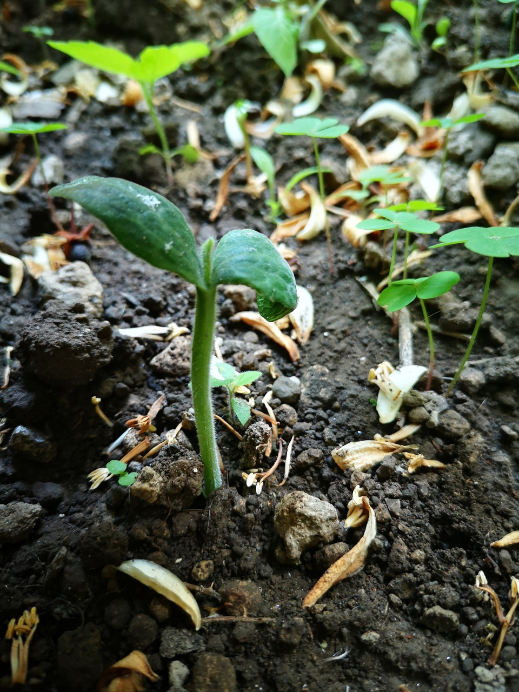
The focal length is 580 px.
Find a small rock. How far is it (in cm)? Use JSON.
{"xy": [303, 524], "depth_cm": 13.1}
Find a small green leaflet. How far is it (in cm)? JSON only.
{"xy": [313, 127], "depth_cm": 18.1}
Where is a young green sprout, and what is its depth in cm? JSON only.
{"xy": [194, 267], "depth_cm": 11.3}
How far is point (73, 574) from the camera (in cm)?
12.5
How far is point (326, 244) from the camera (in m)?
0.202
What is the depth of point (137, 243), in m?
0.108
